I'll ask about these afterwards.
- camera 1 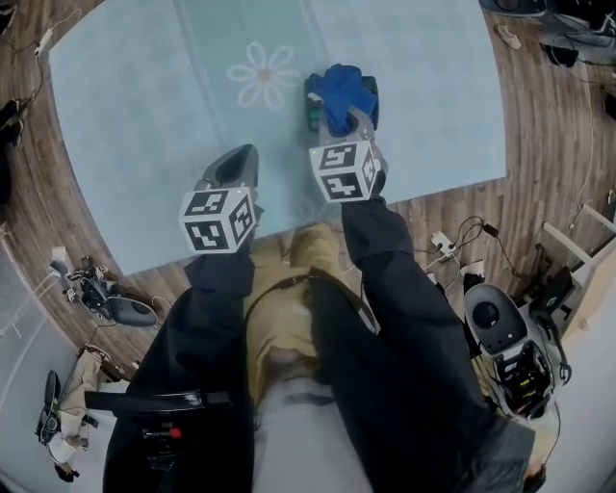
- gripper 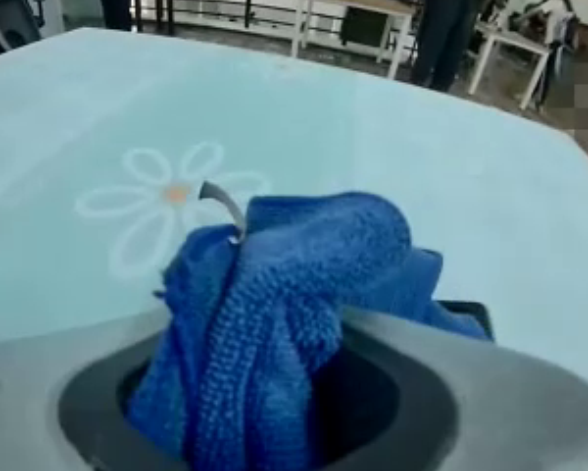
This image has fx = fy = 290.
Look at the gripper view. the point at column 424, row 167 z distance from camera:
324 mm
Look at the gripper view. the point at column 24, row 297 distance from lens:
157 mm
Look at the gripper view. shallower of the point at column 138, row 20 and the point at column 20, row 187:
the point at column 20, row 187
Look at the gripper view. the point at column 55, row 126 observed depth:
269 mm
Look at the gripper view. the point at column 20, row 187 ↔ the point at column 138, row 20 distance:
3948 mm
